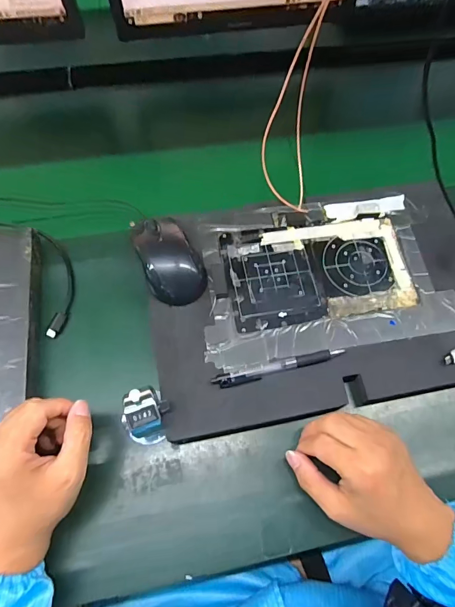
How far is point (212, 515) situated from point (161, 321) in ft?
0.650

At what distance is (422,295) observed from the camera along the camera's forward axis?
1.393 ft

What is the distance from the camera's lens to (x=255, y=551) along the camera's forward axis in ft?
1.106

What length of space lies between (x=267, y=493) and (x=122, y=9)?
2.144 ft

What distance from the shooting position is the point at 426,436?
38.2 centimetres

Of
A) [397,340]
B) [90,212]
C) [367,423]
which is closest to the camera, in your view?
[367,423]

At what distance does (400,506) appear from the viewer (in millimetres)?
301

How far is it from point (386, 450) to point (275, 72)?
633mm

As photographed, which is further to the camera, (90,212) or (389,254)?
(90,212)

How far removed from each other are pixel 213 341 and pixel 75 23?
1.678ft

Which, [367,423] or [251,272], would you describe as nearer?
[367,423]

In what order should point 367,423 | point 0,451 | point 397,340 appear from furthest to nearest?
point 397,340, point 367,423, point 0,451

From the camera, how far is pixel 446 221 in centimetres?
46.7

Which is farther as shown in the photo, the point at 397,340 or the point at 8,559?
the point at 397,340

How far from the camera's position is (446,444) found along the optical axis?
0.380 metres

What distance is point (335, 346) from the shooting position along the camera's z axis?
399mm

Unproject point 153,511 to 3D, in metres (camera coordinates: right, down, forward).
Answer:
(-0.069, 0.199, 0.357)

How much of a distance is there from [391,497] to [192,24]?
68.2cm

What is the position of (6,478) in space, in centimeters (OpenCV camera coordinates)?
(-16.5, 13.4, 29.5)

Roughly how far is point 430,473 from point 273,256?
0.946 feet

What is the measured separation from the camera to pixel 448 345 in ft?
1.309

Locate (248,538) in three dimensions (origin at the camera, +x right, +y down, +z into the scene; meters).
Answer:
(0.021, 0.221, 0.343)

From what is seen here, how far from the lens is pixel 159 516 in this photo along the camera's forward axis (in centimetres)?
35.5
